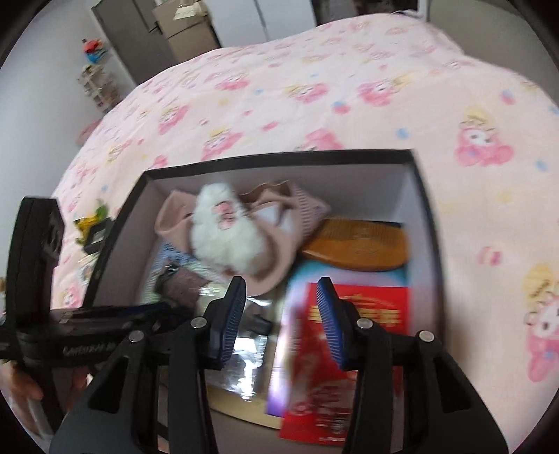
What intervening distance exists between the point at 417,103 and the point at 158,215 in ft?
1.250

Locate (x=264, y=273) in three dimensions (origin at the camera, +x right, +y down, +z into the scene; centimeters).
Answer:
(-1.1, 3.9, 17.7)

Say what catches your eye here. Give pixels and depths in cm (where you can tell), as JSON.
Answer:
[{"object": "box", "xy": [418, 195], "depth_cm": 13.8}, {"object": "bedspread", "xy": [314, 87], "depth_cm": 36.8}, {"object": "red packet", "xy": [363, 311]}]

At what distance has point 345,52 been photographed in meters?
0.433

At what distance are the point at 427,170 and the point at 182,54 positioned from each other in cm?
221.3

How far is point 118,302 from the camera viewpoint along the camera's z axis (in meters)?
0.190

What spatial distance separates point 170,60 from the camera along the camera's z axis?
1.701 meters

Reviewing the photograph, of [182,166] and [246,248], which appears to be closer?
[246,248]

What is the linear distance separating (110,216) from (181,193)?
0.929 feet

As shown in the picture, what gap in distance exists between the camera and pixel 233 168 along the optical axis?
0.648 ft

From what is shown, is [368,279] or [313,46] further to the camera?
[313,46]

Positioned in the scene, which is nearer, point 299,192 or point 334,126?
point 299,192

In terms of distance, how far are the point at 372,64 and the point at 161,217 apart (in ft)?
1.632

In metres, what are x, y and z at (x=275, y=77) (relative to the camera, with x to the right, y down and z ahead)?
(-0.007, -0.358, 0.421)

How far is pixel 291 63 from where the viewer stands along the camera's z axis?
1.463 ft

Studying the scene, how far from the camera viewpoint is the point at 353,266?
0.555 ft

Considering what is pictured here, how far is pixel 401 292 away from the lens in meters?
0.151

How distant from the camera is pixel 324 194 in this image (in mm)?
200
